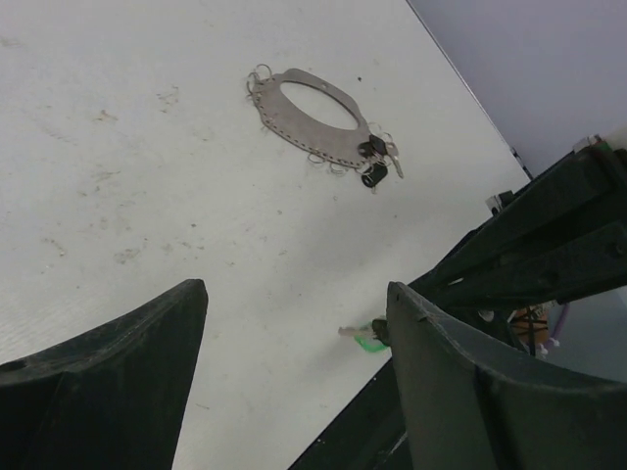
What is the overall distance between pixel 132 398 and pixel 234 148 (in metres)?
0.381

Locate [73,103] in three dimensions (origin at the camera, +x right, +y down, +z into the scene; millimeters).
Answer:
(-215, -118, 376)

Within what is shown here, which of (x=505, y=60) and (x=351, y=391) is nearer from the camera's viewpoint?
(x=351, y=391)

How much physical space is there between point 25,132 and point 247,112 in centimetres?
21.5

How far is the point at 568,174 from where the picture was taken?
203 millimetres

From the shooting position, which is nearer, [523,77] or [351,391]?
[351,391]

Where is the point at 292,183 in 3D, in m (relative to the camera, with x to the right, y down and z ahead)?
(-0.023, -0.056, 0.468)

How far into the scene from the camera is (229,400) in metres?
0.352

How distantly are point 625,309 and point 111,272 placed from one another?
0.830m

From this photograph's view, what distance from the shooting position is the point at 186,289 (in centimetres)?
13.2

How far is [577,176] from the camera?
200 millimetres

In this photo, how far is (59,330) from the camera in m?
0.308

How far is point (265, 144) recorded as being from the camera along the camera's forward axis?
469 millimetres

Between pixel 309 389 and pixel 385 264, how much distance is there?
17.4 centimetres

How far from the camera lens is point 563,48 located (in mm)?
685

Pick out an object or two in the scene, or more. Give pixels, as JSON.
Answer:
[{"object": "keyring", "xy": [313, 116]}, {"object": "green-headed key", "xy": [368, 338]}]

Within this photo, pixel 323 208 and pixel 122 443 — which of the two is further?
pixel 323 208

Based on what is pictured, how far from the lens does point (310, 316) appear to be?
0.419m
